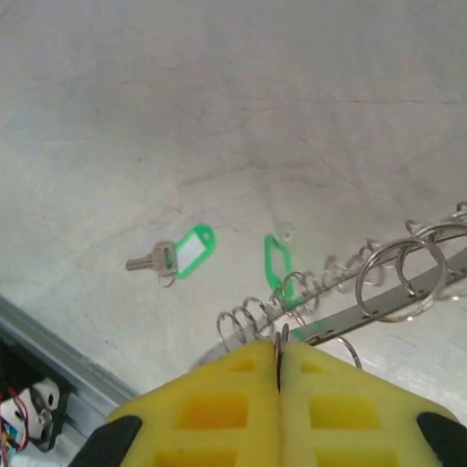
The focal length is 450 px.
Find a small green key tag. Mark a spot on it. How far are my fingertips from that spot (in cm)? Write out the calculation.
Where the fingertips would meet: pixel (277, 367), depth ≈ 9.3 cm
Small green key tag: pixel (196, 246), depth ≈ 31.6 cm
Ahead = object depth - fingertip depth = 31.6 - 9.3 = 22.3 cm
Right of the fingertips ≈ -5.4 cm
Down from the fingertips ≈ -0.2 cm
Straight-line distance = sqrt(ahead^2 + right^2 + down^2) = sqrt(22.3^2 + (-5.4)^2 + (-0.2)^2) = 22.9 cm
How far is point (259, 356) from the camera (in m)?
0.08
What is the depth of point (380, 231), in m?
0.26
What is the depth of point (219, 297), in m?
0.31
